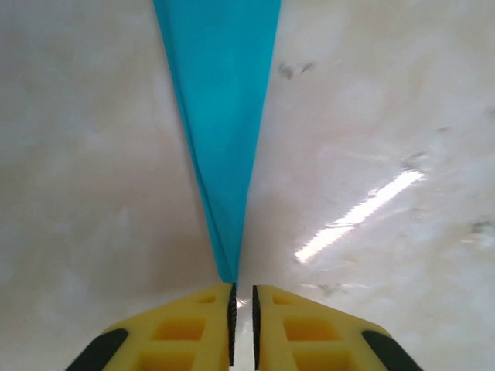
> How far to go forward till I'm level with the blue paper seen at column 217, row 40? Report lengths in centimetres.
4.1 cm
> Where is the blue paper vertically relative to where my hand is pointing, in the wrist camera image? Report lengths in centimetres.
7.2 cm up
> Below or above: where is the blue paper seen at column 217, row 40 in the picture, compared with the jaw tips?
above
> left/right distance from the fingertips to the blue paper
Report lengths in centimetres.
0.9 cm left
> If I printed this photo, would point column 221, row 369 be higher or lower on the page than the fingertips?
lower
